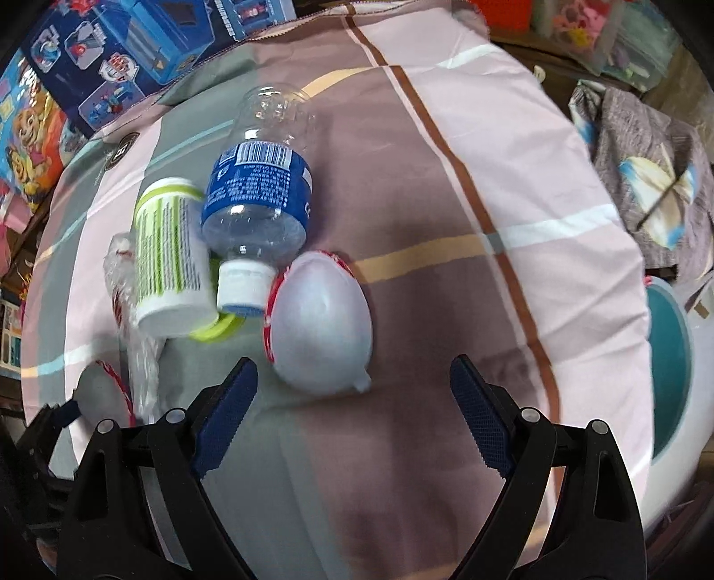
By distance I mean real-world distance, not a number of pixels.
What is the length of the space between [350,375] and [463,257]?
0.094 m

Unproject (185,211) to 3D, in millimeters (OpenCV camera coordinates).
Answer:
(-95, -43, 131)

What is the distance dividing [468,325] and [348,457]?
9.8cm

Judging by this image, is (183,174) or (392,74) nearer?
(392,74)

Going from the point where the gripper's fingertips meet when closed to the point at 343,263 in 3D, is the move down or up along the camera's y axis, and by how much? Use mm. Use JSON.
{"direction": "up", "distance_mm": 50}

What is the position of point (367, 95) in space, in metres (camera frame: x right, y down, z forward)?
(0.013, -0.176, 0.208)

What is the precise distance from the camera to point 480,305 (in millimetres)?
144

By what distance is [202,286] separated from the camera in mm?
124

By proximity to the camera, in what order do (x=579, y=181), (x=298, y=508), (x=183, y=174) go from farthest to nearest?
1. (x=183, y=174)
2. (x=579, y=181)
3. (x=298, y=508)

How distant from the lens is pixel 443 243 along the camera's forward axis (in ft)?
0.523

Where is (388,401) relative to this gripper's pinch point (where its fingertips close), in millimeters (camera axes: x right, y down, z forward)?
(17, 24, 6)

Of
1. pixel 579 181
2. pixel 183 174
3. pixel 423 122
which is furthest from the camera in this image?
pixel 183 174

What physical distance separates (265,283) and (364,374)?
6.6 cm

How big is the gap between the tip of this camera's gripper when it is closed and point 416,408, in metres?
0.042

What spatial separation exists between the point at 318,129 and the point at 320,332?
177 mm

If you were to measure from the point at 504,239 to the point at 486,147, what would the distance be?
0.265 feet

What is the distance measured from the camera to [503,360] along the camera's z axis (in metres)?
0.131

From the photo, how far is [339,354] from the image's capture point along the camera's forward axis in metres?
0.126

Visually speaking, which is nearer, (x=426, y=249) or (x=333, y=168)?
(x=426, y=249)

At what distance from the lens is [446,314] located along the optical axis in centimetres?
14.6

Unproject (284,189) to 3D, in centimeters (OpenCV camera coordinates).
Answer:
(-3.5, -4.9, 12.9)

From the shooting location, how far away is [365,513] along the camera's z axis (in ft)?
0.375

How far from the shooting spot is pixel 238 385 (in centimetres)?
9.3

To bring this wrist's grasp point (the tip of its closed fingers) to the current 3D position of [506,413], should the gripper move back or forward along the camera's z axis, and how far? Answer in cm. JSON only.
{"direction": "back", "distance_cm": 5.9}

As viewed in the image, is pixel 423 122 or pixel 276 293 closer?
pixel 276 293

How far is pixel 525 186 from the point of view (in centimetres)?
16.2

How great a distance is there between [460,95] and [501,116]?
0.129 ft
